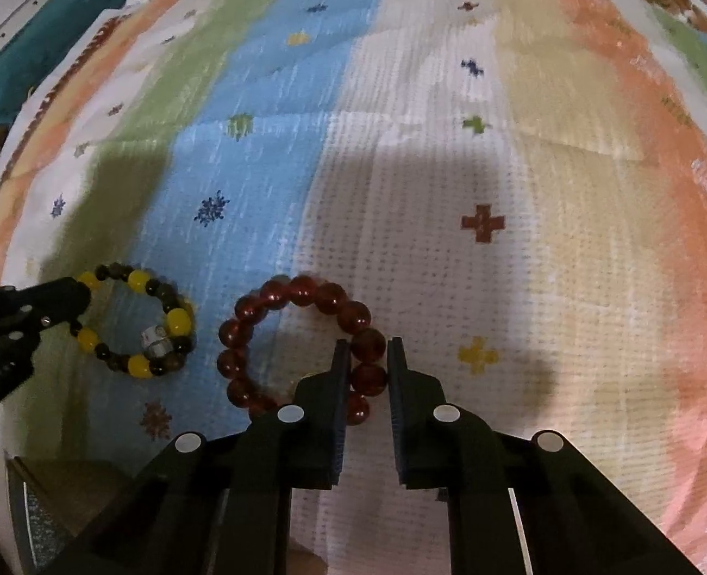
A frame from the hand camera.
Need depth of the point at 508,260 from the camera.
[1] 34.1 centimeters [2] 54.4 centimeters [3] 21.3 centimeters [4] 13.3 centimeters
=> [4]
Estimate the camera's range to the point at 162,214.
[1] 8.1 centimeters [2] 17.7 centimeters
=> [2]
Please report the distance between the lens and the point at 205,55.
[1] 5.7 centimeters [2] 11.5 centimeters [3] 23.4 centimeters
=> [3]
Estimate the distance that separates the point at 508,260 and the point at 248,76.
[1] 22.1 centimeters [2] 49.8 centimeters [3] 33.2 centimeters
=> [1]
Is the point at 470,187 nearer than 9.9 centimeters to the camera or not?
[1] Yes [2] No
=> [2]
